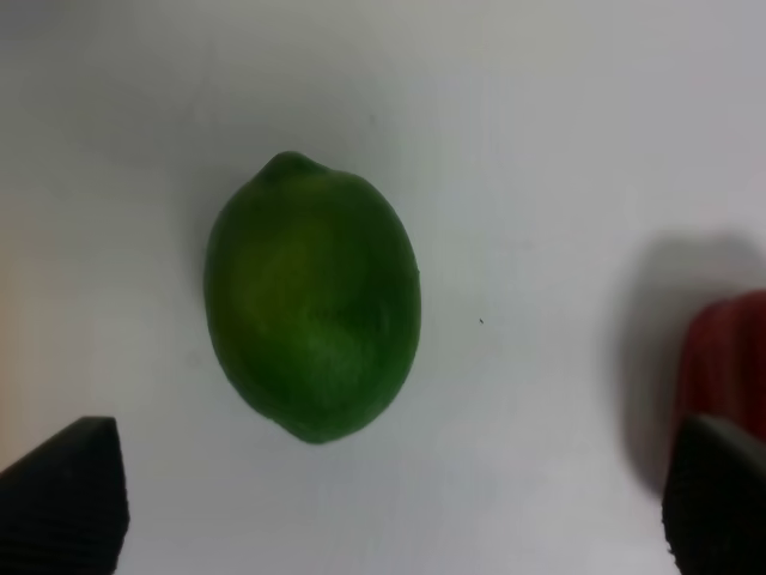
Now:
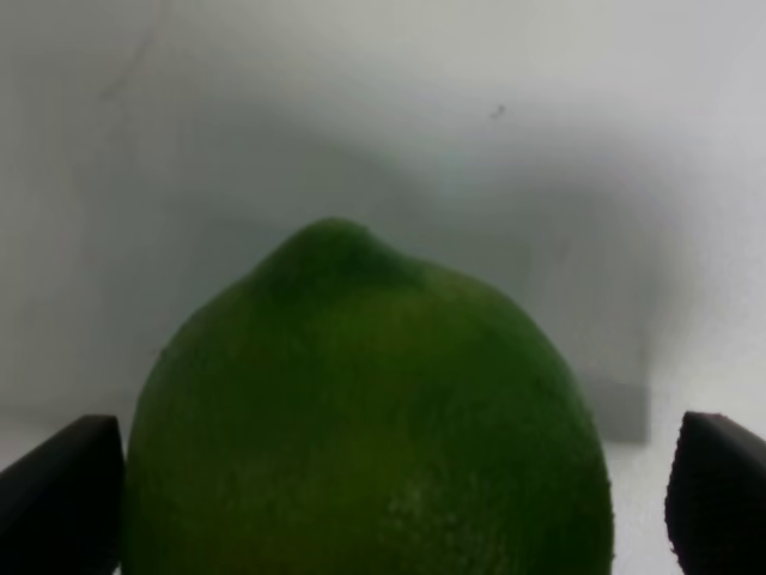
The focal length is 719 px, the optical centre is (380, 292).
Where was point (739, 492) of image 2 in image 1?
on the gripper
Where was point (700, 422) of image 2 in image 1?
on the gripper
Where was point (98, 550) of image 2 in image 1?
on the gripper
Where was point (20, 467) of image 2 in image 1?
on the gripper
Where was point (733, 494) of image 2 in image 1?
on the gripper
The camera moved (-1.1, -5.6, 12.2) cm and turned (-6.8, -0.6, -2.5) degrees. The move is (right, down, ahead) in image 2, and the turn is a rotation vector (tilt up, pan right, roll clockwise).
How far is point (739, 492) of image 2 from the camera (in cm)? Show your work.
Match in image 1: it moves with the camera, so can't triangulate
Depth ≈ 10.2 cm
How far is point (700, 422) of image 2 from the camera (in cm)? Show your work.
Match in image 1: it moves with the camera, so can't triangulate
Depth ≈ 11.4 cm
